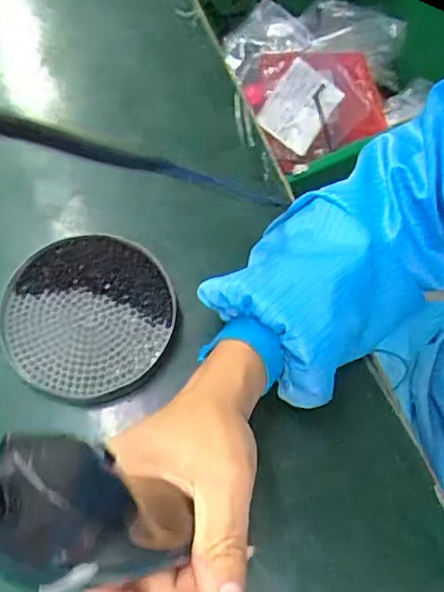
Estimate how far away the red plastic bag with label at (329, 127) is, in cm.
79.5
